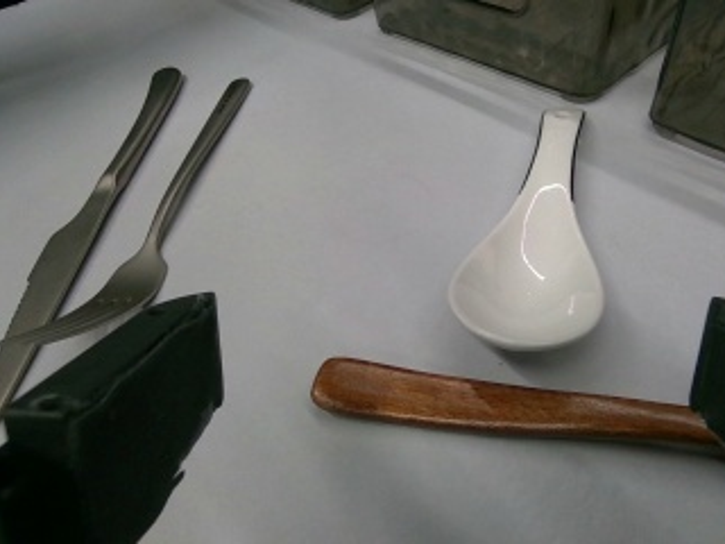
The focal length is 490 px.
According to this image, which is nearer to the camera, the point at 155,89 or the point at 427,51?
the point at 427,51

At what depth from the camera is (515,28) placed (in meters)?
0.21

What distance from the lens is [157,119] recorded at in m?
0.27

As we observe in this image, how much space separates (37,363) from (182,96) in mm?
172

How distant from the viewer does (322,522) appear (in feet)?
0.40

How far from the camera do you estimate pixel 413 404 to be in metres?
0.13

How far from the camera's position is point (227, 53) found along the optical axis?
1.036 feet

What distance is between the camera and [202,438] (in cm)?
14.5

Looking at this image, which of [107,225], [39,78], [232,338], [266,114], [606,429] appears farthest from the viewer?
[39,78]

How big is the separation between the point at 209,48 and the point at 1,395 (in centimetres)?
24.3

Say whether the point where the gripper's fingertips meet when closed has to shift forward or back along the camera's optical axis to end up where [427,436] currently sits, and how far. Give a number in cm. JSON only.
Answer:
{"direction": "forward", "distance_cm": 1.9}

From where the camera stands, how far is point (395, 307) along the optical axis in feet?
0.52

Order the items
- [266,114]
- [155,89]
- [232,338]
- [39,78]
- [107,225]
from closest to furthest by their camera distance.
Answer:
[232,338]
[107,225]
[266,114]
[155,89]
[39,78]

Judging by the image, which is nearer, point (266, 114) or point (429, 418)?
point (429, 418)

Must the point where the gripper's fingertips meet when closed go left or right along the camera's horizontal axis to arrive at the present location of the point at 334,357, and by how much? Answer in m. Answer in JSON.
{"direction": "left", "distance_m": 0.027}

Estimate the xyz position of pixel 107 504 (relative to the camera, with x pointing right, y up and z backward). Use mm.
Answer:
(-31, -28, -62)

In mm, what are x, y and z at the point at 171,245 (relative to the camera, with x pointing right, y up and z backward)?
(-76, 10, -205)

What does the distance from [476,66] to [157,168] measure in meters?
0.17

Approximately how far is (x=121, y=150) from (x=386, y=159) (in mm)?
137

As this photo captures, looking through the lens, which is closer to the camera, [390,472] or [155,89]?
[390,472]

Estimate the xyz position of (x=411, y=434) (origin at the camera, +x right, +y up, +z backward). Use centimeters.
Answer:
(1.3, -4.3, -13.1)

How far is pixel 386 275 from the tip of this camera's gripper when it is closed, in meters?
0.06

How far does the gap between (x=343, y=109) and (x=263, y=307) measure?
0.12 m

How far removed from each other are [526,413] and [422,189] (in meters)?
0.10

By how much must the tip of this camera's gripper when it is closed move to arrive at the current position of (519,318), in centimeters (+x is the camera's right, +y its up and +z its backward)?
(2.4, -0.6, -2.0)

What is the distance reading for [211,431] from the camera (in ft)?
0.48

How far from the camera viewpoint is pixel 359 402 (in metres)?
0.14
